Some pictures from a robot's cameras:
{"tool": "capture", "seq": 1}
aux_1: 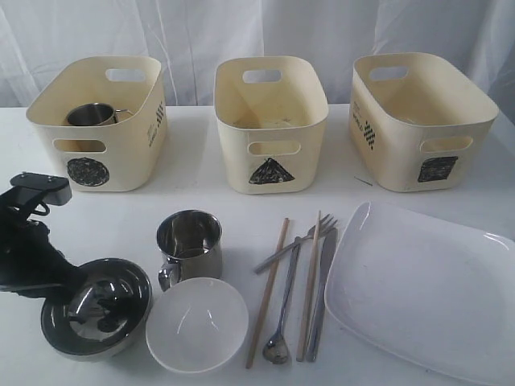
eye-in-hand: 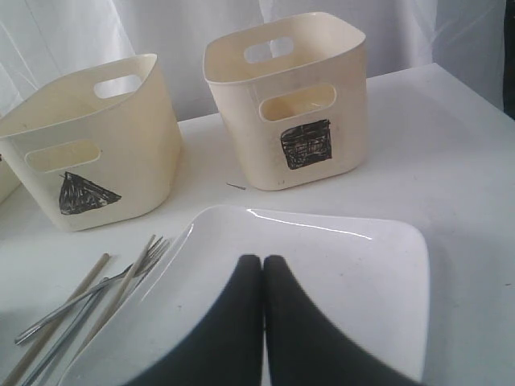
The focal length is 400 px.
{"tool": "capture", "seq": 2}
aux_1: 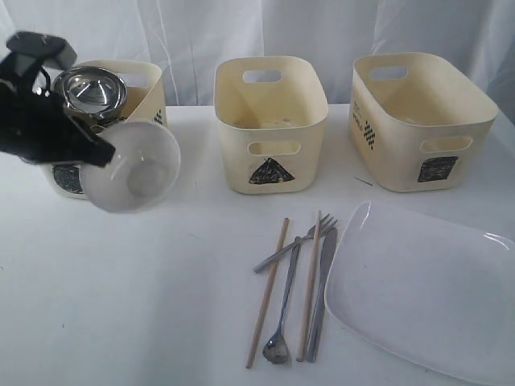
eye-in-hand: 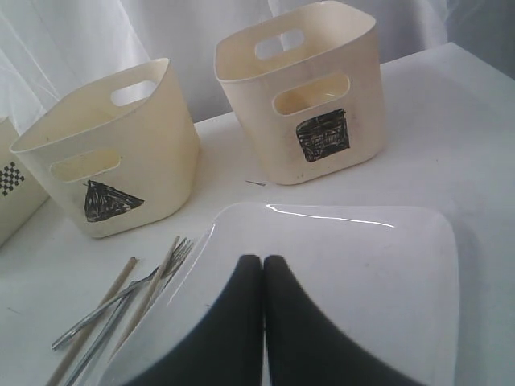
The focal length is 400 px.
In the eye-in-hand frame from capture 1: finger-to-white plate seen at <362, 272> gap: 19.6 centimetres
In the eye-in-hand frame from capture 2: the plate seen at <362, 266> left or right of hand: right
